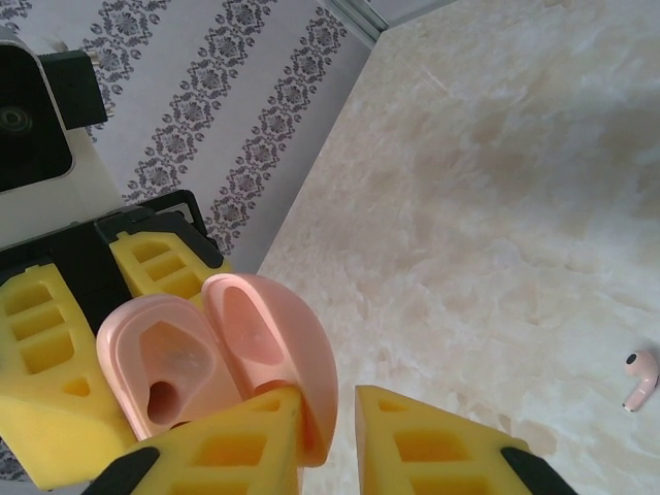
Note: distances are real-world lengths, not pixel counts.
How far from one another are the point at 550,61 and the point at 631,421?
306mm

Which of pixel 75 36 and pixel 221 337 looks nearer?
pixel 221 337

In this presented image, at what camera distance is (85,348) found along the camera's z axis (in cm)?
9.6

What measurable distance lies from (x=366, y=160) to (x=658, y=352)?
0.41 metres

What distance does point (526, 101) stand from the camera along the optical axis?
1.206ft

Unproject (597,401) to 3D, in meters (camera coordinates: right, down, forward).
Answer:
(0.153, 0.086, 0.230)

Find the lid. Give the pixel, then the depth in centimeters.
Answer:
(273,340), 8.5 centimeters

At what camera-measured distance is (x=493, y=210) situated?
0.35 m

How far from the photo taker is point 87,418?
3.29 inches

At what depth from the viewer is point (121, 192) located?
63.9 centimetres

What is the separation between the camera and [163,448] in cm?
6.4

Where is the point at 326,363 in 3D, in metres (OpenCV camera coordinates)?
(-0.001, 0.024, 0.086)

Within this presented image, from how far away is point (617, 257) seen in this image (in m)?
0.25

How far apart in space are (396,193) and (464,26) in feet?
0.77

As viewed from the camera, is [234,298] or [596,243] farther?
[596,243]

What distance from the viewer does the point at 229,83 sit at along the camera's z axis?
67.3 centimetres

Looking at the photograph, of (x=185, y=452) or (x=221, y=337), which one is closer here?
(x=185, y=452)

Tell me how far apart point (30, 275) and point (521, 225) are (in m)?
0.31
